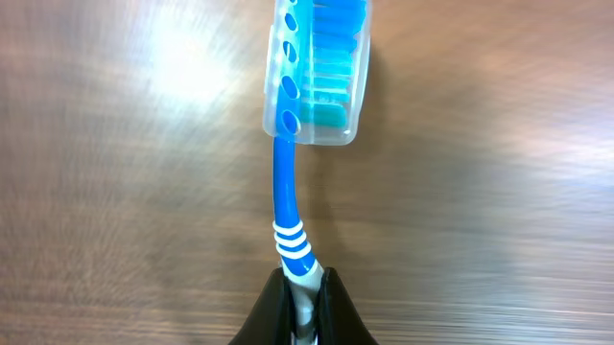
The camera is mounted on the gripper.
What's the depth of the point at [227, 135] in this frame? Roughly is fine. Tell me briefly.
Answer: 11 cm or so.
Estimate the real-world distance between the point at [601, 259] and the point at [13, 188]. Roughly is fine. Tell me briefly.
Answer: Close to 23 cm.
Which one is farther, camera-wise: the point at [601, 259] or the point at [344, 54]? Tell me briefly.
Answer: The point at [601, 259], by depth.
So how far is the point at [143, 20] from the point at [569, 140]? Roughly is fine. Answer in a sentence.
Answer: I'd say 16 cm.
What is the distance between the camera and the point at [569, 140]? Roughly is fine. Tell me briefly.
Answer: 12 cm from the camera.
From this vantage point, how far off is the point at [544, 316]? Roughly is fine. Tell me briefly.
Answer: Maybe 13 cm.
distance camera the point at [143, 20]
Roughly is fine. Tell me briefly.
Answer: 10 cm.
